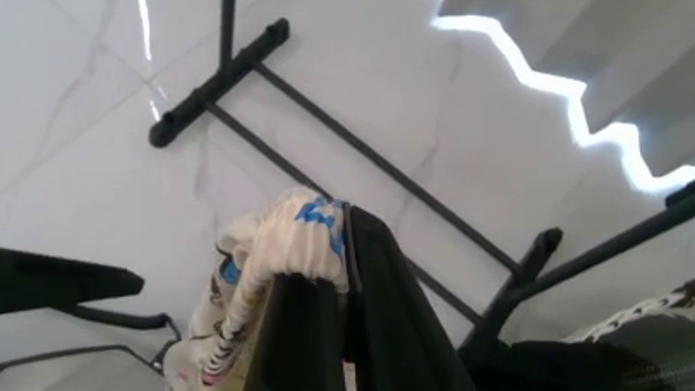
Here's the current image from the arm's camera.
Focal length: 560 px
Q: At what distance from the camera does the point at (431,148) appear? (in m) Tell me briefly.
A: The point at (431,148) has a depth from the camera of 1.229 m.
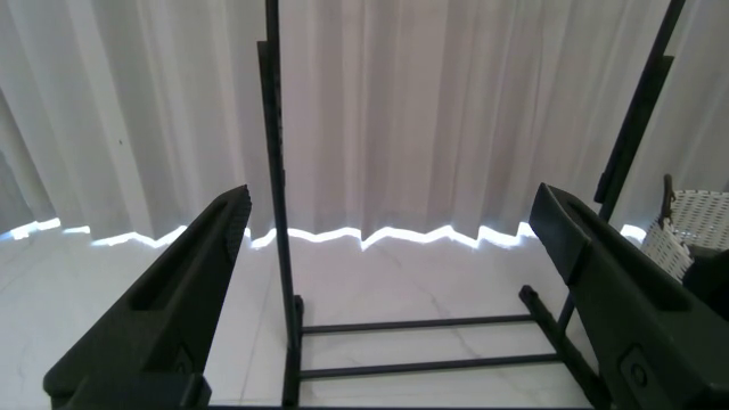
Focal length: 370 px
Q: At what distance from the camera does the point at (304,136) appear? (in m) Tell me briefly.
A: The point at (304,136) has a depth from the camera of 1.236 m.
